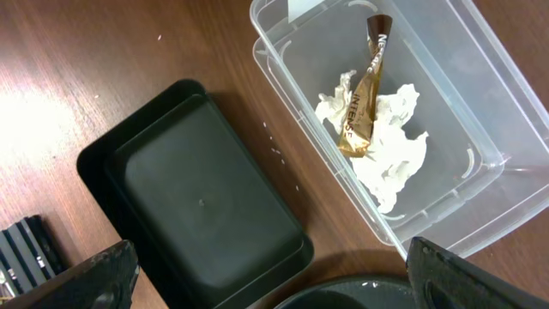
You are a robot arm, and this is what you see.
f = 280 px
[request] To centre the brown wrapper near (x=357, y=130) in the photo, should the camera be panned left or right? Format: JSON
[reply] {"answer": "right"}
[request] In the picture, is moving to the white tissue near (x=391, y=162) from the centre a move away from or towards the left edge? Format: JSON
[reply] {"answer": "away from"}
